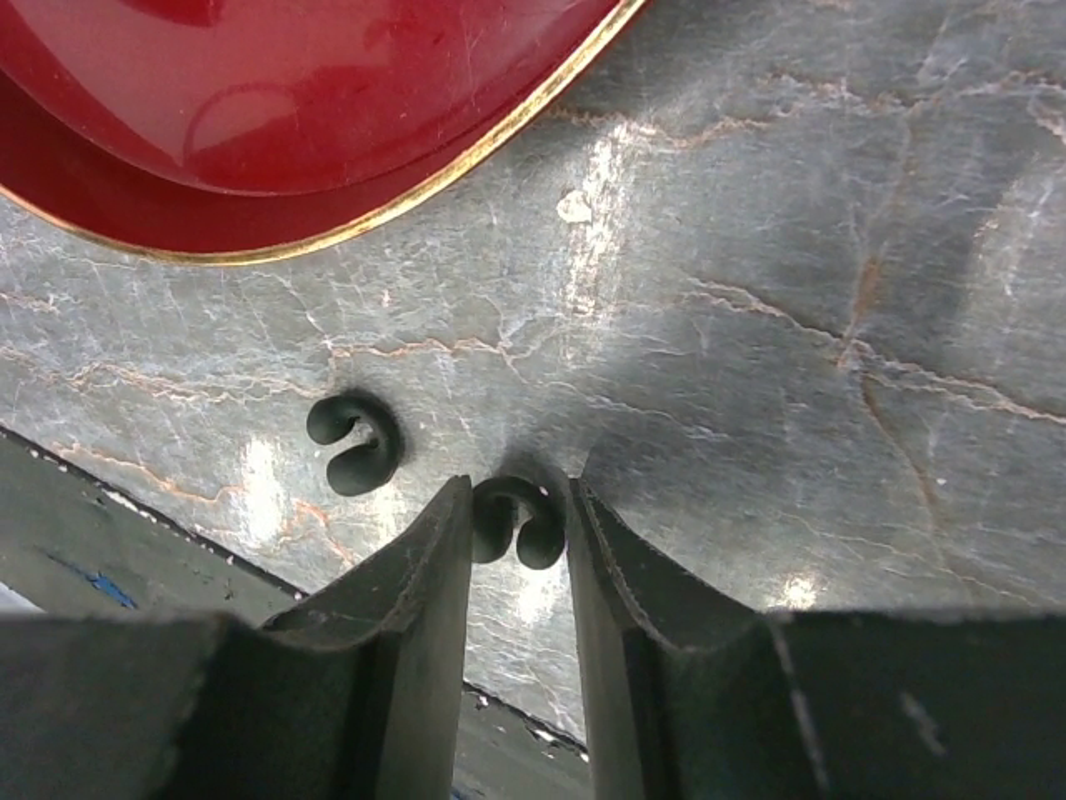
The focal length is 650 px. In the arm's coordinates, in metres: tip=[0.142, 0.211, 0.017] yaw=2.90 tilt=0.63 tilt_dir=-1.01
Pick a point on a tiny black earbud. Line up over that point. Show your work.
Tiny black earbud: at (363, 467)
Going straight down, the gripper lands at: (531, 481)
Offset right in the image ≈ -0.043 m
Offset up in the image ≈ -0.003 m
Image right, in the arm's axes = (cos(yaw), sin(yaw)) = (cos(2.90), sin(2.90)) = (-0.971, 0.239)
Image up, in the arm's axes = (-sin(yaw), cos(yaw)) = (-0.239, -0.971)
Move = offset right × image right + offset up × image up = -0.043 × (-0.971, 0.239) + (-0.003) × (-0.239, -0.971) = (0.042, -0.007) m
Target = tip + move = (0.142, 0.211) + (0.042, -0.007) = (0.184, 0.204) m
Distance to move = √(0.042² + (-0.007)²) = 0.043 m
Lined up before moving (within 0.02 m)? 0.043 ≥ 0.02, so no
